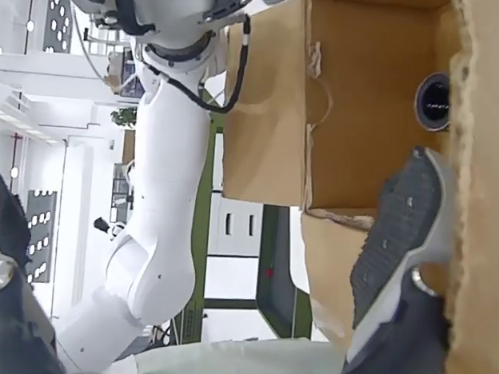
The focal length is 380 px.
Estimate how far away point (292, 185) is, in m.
0.416
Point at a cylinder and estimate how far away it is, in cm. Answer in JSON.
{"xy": [432, 102], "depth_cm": 33.5}
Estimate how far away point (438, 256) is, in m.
0.075
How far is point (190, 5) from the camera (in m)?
0.266
